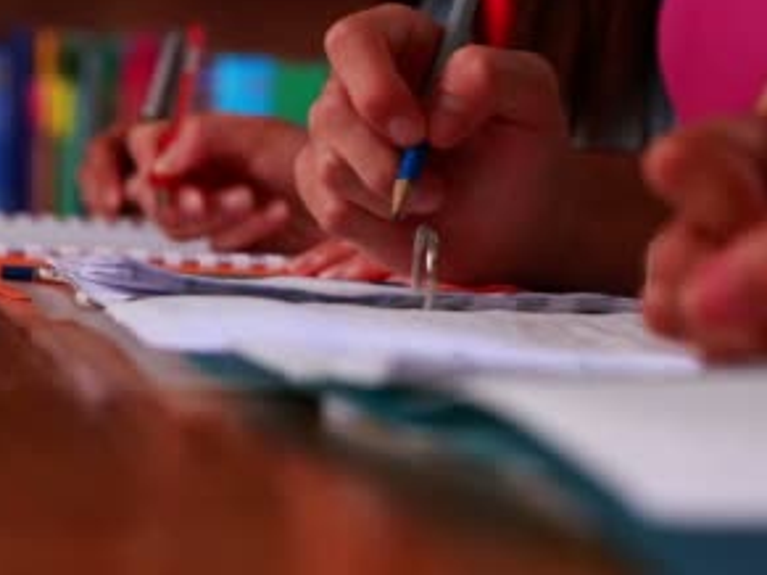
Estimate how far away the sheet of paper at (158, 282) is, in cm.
162.7
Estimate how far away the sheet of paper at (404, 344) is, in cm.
144.1
